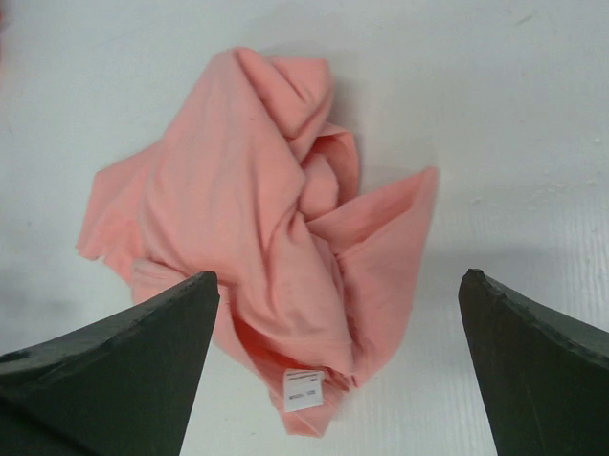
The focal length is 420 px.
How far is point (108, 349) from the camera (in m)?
0.081
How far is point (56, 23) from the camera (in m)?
0.454
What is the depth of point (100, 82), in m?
0.417
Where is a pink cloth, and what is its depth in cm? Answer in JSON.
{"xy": [230, 202], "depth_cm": 25.9}
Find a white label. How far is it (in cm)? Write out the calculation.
Location: (301, 380)
Edge pixels: (283, 390), (322, 390)
Size in pixels = 322 - 283 = 39 px
Actual size ≈ 2.3 cm
Depth = focal length * actual size / size in pixels = 420 * 2.3 / 39 = 24.8 cm
